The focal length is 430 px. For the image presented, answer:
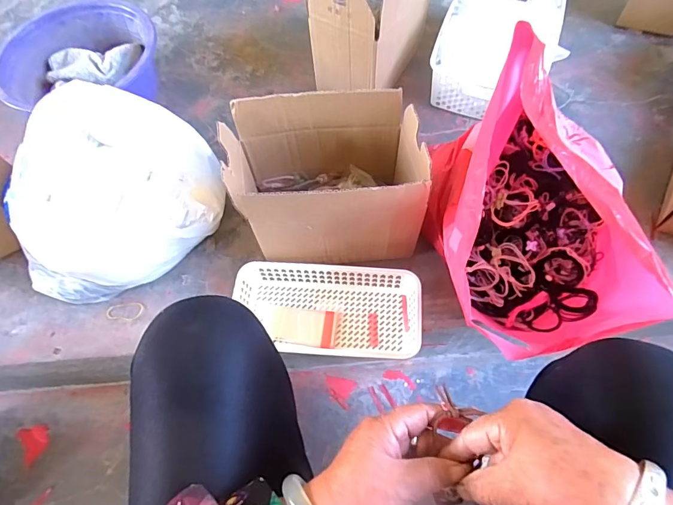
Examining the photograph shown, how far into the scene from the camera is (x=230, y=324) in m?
0.380

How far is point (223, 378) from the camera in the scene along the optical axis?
359mm

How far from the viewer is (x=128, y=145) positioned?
0.678 m

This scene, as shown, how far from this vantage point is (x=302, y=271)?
650 millimetres

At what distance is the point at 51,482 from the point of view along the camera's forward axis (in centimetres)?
75.6

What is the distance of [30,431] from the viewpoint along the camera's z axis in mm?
774

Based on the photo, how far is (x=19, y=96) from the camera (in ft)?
2.526

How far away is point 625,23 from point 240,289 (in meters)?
0.947

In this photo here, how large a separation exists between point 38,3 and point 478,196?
117.5cm

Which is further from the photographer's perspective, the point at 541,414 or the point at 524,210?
the point at 524,210

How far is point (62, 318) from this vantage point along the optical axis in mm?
668

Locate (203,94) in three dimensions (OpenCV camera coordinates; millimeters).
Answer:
(-262, -312, 848)

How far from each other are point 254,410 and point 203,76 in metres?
0.737

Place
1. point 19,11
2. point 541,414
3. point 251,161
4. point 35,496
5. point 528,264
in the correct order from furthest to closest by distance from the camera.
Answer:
1. point 19,11
2. point 35,496
3. point 251,161
4. point 528,264
5. point 541,414

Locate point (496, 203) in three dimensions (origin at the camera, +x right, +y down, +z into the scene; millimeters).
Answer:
(214, -66, 577)

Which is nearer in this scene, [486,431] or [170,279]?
[486,431]

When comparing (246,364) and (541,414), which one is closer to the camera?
(541,414)

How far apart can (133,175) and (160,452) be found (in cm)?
47.3

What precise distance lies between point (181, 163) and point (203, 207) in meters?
0.148

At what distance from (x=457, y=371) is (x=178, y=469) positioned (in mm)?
570

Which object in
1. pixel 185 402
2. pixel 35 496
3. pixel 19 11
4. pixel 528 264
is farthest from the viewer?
pixel 19 11

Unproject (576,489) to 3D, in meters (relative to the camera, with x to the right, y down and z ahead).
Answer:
(0.132, 0.131, 0.236)

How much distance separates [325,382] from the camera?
30.94 inches
